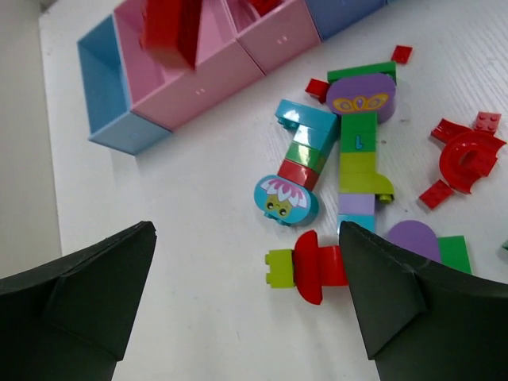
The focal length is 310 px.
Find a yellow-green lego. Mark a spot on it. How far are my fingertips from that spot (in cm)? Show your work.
Where the fingertips would meet: at (243, 228), depth ~ 14.9 cm
Yellow-green lego: at (279, 259), depth ~ 25.8 cm
Ahead = object depth - fingertip depth = 25.8 - 14.9 = 10.9 cm
Right of the fingertips ~ 2.5 cm
Down from the fingertips ~ 3.8 cm
Straight-line distance = sqrt(ahead**2 + right**2 + down**2) = sqrt(10.9**2 + 2.5**2 + 3.8**2) = 11.8 cm
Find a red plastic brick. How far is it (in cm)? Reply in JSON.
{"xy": [401, 55], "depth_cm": 31.0}
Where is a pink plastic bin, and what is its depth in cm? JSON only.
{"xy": [168, 97], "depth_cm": 36.1}
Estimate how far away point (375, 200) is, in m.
0.27
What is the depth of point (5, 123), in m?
0.49
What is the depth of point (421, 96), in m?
0.30
